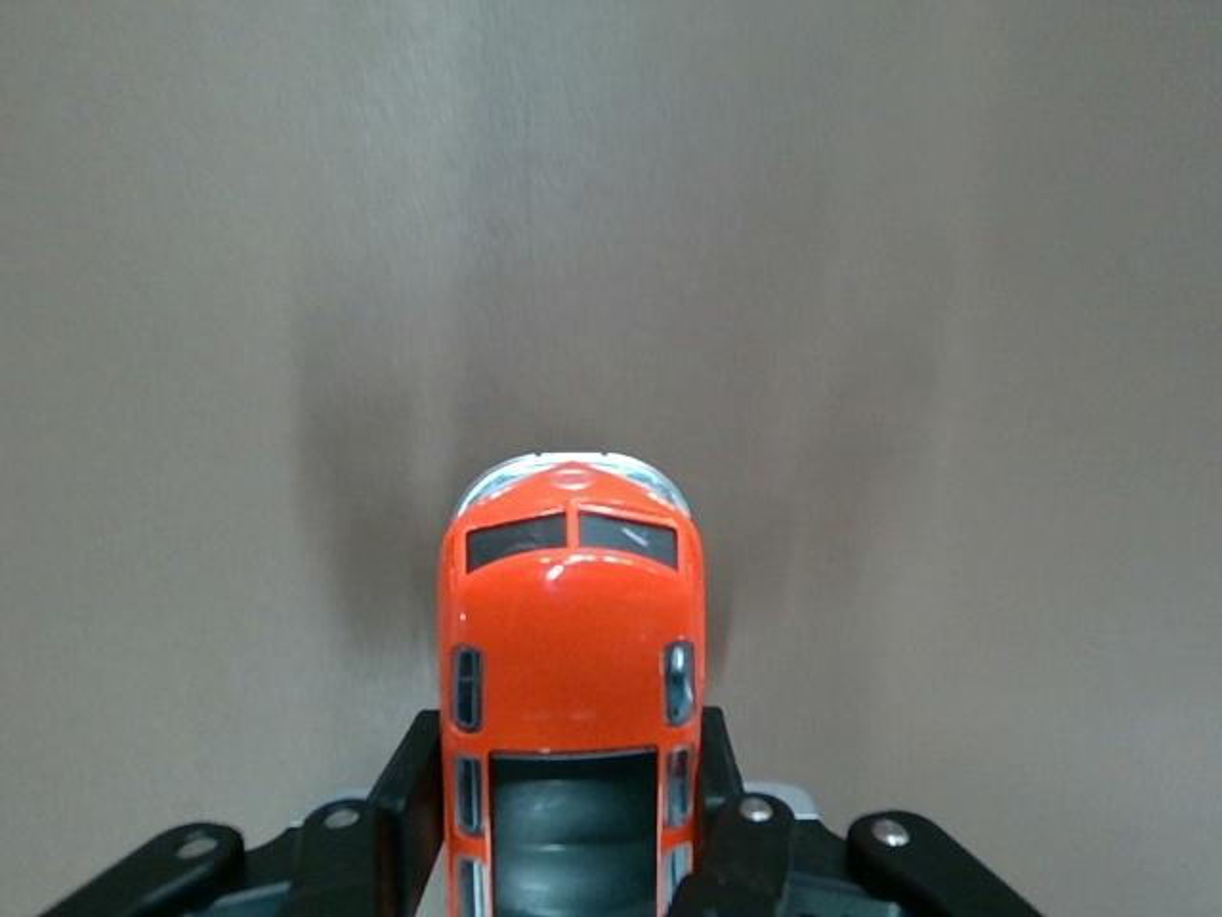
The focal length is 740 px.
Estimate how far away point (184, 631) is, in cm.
15.9
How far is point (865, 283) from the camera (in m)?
0.167
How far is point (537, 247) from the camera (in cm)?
15.8
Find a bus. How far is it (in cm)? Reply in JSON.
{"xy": [569, 591], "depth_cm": 11.7}
